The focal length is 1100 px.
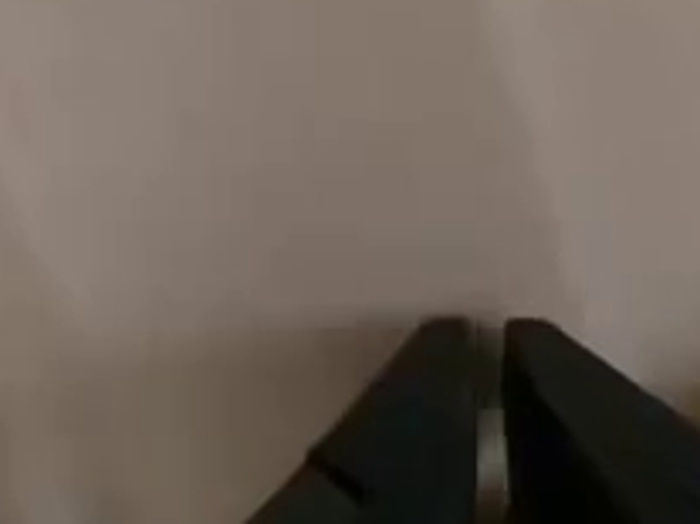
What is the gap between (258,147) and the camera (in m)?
0.104

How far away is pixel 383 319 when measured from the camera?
10.7cm

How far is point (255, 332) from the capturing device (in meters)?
0.107

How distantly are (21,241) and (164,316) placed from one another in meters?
0.015

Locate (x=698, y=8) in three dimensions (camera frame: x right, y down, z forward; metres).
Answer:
(0.034, -0.025, 0.104)

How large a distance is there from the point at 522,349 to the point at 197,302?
1.23 inches

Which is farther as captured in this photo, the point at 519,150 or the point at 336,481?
the point at 519,150

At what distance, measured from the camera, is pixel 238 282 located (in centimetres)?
10.6

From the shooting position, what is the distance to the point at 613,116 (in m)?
0.105

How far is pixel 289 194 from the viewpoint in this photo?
0.105 m

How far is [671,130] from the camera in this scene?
0.346ft

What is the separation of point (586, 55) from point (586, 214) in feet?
0.051

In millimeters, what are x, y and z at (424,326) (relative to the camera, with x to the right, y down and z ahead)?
(7, 6, 103)

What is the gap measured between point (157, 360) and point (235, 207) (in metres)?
0.016

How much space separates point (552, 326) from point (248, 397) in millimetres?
30

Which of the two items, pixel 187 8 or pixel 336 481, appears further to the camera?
pixel 187 8

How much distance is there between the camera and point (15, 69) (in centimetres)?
10.2

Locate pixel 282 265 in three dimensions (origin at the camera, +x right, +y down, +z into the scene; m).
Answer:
(-0.006, 0.000, 0.106)

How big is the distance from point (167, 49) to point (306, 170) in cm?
1.7

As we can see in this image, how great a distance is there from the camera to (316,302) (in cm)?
10.6
